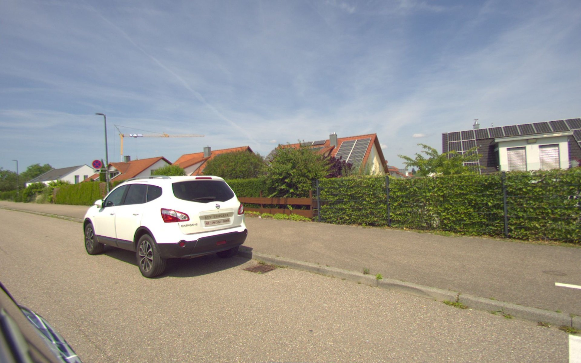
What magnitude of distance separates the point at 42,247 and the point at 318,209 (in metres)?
7.47

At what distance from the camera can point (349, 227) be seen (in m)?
8.16

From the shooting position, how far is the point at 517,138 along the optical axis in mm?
20423

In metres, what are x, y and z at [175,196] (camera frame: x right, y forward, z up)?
(-1.77, 4.83, -0.24)

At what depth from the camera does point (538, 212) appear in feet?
19.5

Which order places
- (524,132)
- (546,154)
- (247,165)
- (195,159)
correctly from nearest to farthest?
1. (247,165)
2. (546,154)
3. (524,132)
4. (195,159)

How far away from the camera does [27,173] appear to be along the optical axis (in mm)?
76583

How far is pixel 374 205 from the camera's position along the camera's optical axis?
8.22 meters

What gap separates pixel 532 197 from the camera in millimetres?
6035

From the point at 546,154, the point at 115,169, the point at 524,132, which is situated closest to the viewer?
the point at 546,154

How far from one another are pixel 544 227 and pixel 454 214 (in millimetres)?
1589

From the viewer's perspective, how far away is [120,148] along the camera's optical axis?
76468 millimetres

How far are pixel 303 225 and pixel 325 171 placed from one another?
2656 mm

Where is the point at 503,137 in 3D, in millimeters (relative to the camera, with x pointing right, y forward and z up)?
(14942, 20770, 2860)

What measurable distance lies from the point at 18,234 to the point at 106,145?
37.3 ft

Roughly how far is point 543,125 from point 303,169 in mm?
24025

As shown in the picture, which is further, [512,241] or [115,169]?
[115,169]

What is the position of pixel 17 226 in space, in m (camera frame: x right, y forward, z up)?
(-11.76, 13.24, -1.96)

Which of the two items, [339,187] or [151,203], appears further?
[339,187]

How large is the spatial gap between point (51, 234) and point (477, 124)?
3016 centimetres

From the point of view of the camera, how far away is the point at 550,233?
5.88m

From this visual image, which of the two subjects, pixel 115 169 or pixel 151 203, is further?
pixel 115 169

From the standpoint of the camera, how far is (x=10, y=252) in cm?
728
